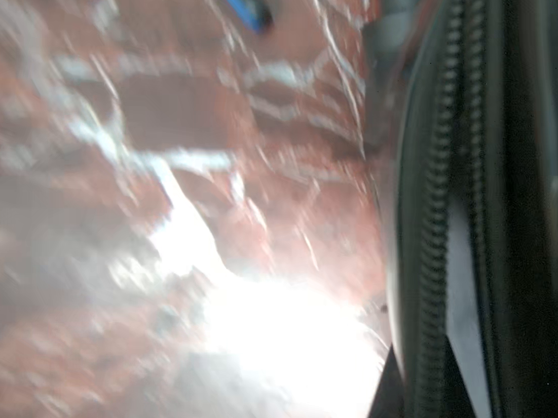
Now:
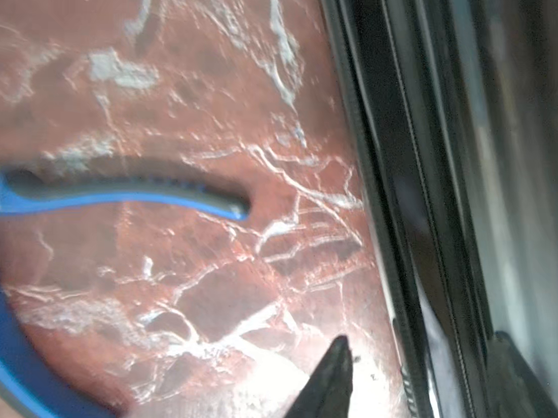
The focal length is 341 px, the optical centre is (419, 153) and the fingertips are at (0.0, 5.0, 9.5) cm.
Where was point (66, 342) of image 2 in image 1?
out of view
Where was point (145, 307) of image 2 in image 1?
[74, 52]
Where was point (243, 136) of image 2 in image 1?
out of view
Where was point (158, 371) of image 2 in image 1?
[47, 143]
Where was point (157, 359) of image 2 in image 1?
[53, 127]
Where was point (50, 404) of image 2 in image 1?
out of view
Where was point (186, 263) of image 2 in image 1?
[156, 39]
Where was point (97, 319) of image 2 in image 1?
[2, 26]
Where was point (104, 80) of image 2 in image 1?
out of view
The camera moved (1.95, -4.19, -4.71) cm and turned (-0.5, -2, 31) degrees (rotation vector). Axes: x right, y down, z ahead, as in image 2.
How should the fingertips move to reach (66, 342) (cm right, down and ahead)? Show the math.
Same point in image 1: out of view, so can't triangulate
Estimated depth ≈ 17.0 cm
Right of the camera ≈ -17.7 cm
Down from the camera ≈ 8.9 cm
Offset = (right, down, depth) − fingertips = (-17.7, 8.9, 17.0) − (0.0, 5.0, 9.5) = (-17.7, 3.9, 7.5) cm
Would the fingertips close on that exact spot? no
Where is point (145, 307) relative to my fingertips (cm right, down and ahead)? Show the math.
Same point in image 1: (74, 52)
Lens distortion: small, but non-square pixels can throw off triangulation
Estimated depth ≈ 18.1 cm
Right of the camera ≈ -14.6 cm
Down from the camera ≈ 7.7 cm
Offset = (right, down, depth) − fingertips = (-14.6, 7.7, 18.1) − (0.0, 5.0, 9.5) = (-14.6, 2.7, 8.6) cm
Would the fingertips close on that exact spot? no
